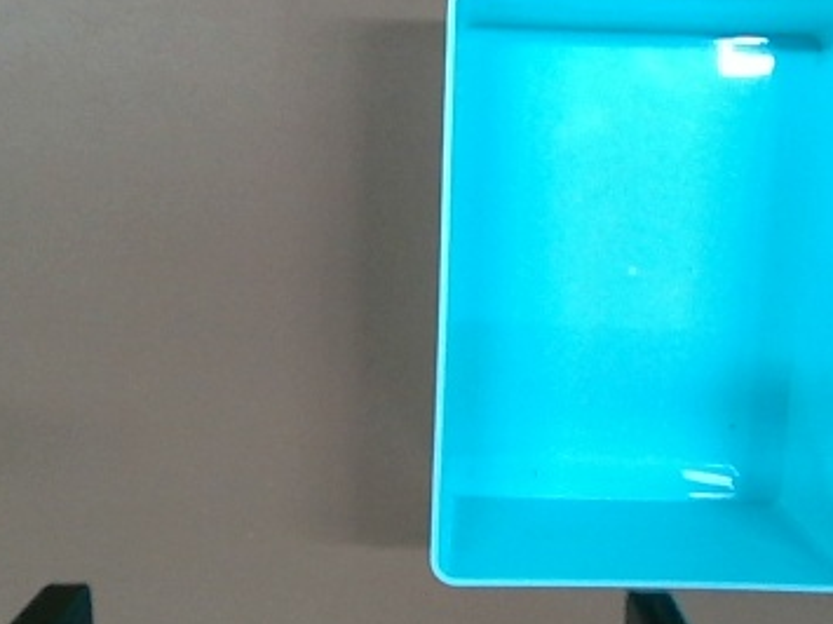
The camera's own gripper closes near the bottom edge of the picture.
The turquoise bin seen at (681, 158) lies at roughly 54.5 centimeters from the camera.
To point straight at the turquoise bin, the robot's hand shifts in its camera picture up.
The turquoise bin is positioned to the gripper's right.
